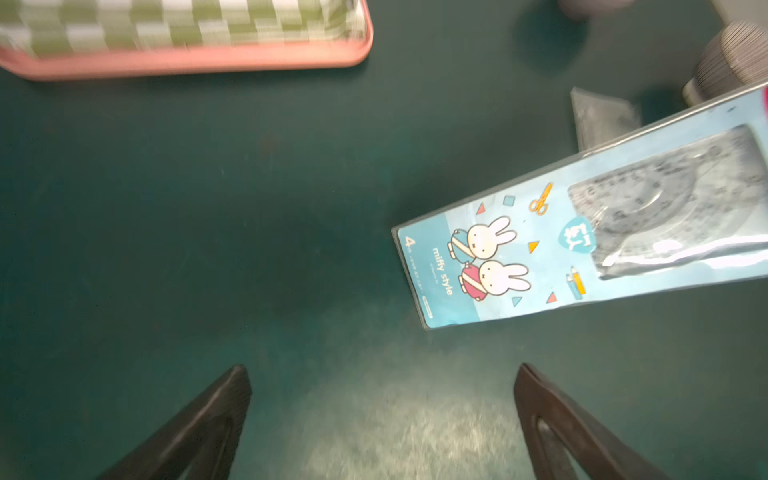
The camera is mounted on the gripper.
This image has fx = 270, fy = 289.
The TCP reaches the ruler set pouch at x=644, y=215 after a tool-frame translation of 137 millimetres right, 32 millimetres up and 65 millimetres forward.
